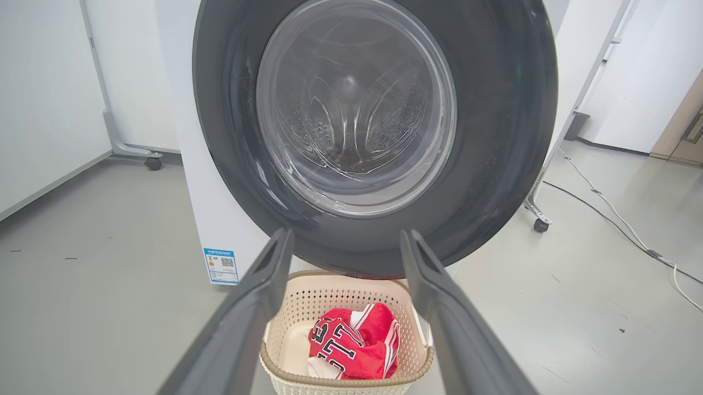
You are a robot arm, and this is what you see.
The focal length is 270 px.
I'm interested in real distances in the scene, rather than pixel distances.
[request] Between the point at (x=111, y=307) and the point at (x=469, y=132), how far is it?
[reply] about 697 mm
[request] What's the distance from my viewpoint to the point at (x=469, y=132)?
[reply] about 321 mm
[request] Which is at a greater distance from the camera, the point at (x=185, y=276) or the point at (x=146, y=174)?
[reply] the point at (x=146, y=174)
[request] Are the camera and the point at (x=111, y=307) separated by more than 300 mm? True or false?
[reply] true
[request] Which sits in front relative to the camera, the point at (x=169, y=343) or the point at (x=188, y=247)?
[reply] the point at (x=169, y=343)
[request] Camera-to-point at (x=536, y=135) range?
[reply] about 277 mm
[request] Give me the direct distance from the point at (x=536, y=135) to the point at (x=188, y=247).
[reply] about 757 mm
